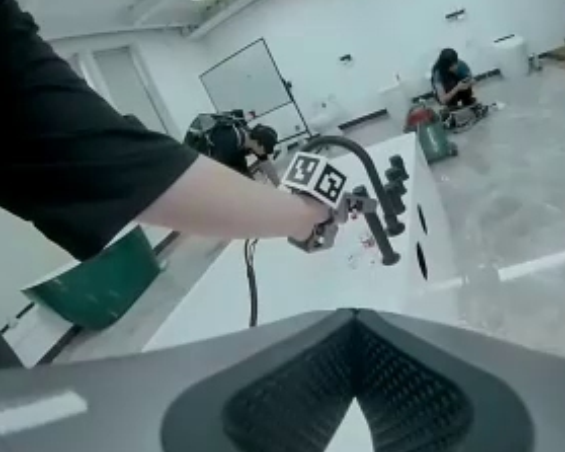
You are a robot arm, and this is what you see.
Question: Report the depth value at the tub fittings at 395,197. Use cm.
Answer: About 80.7 centimetres.

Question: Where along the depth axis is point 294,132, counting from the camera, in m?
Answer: About 5.125 metres.

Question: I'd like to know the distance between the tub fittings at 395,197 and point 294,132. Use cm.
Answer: About 457.9 centimetres.

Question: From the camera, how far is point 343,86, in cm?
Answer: About 444.4 centimetres.

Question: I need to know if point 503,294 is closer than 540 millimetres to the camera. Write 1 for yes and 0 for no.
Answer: 0

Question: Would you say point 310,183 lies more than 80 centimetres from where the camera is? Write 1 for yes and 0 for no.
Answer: 0

